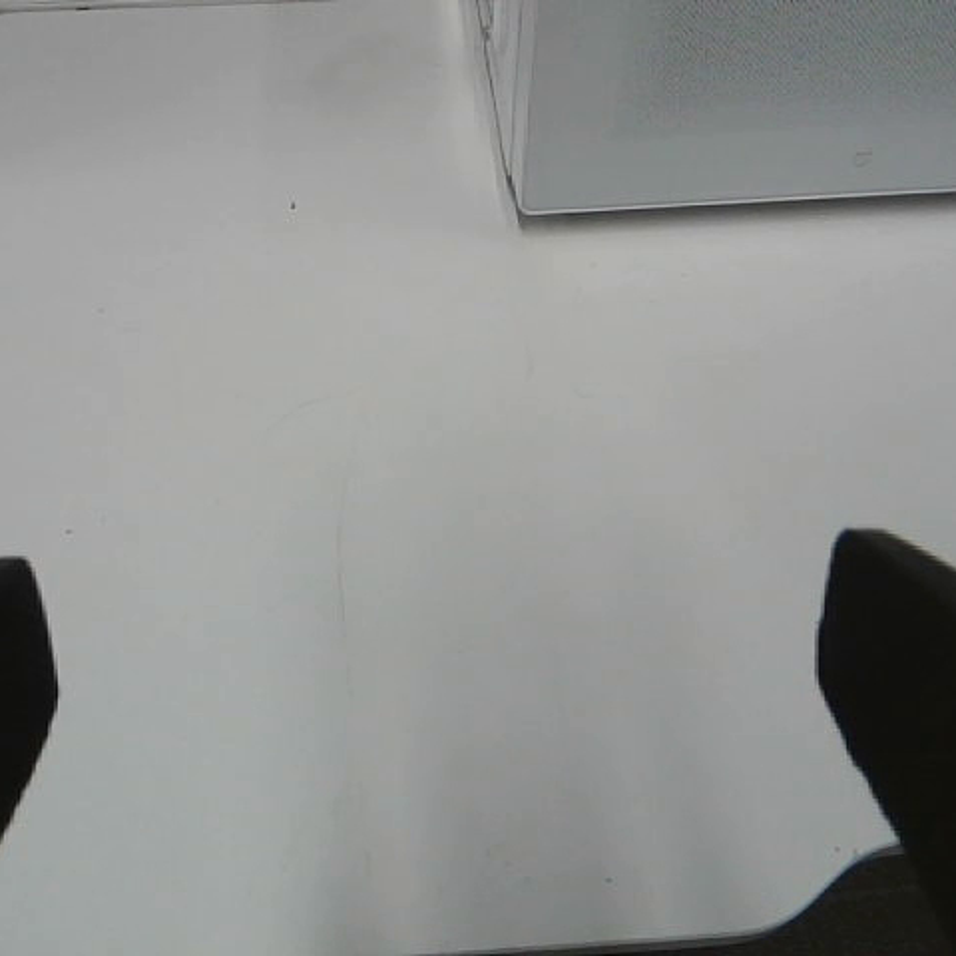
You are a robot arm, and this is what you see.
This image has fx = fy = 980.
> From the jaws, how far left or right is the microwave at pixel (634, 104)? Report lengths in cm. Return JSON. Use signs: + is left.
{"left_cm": -10.0}
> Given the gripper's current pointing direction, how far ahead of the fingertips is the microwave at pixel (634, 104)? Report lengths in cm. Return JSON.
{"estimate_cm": 39.8}
